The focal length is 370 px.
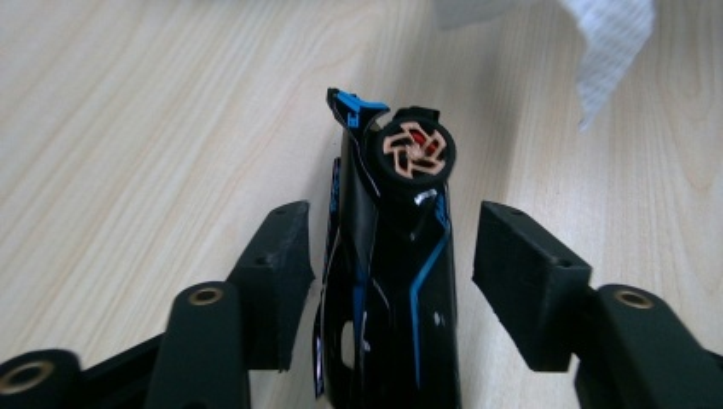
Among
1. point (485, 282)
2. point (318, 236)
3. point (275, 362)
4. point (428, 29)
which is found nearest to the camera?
point (275, 362)

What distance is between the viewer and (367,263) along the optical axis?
0.087 meters

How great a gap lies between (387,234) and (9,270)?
0.580ft

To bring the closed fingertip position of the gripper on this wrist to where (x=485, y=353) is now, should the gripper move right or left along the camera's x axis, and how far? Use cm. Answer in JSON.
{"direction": "right", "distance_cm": 3.6}

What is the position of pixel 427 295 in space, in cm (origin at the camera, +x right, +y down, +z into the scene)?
(1.5, 2.0, 8.3)

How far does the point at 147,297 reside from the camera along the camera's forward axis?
0.151m

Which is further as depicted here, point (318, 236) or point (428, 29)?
point (428, 29)

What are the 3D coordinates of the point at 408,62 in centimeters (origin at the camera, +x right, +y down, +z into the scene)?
(2.4, -7.4, 19.3)

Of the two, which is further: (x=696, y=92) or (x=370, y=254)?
(x=696, y=92)

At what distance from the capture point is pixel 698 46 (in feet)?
0.606

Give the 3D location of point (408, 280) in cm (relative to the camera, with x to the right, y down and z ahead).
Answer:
(1.1, 1.7, 8.4)

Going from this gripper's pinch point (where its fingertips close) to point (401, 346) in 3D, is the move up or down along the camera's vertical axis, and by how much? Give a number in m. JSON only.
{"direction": "down", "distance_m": 0.024}

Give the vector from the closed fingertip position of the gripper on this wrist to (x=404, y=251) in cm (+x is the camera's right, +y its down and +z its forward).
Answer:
(0.0, 0.3, -2.7)

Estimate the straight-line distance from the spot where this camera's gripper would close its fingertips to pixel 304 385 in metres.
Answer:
0.069

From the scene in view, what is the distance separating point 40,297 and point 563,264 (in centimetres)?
19.5

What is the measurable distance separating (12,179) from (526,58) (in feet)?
0.860

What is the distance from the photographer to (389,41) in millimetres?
199

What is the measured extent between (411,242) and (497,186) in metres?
0.090

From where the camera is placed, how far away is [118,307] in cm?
15.0

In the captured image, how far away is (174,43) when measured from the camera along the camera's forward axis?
210mm

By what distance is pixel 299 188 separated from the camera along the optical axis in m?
0.167

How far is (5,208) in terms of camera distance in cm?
17.3

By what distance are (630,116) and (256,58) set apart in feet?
0.618

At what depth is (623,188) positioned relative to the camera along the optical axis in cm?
15.7

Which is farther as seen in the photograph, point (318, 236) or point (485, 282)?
point (318, 236)

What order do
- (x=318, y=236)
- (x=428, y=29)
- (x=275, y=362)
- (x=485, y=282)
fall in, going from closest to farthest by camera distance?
(x=275, y=362) < (x=485, y=282) < (x=318, y=236) < (x=428, y=29)

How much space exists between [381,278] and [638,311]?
48mm
